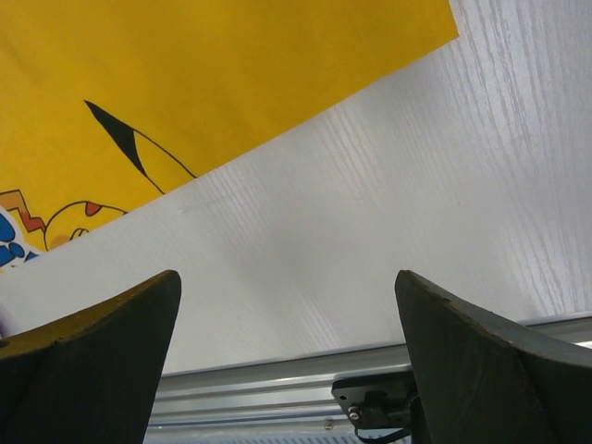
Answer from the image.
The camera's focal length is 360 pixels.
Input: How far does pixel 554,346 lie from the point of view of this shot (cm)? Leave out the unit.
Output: 7.5
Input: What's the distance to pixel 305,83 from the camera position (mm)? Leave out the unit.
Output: 204
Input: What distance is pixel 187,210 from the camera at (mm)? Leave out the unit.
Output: 275
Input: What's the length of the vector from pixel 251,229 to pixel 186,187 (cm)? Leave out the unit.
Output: 5.6
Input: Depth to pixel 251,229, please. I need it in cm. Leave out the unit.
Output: 27.2
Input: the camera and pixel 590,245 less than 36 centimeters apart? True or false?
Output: true
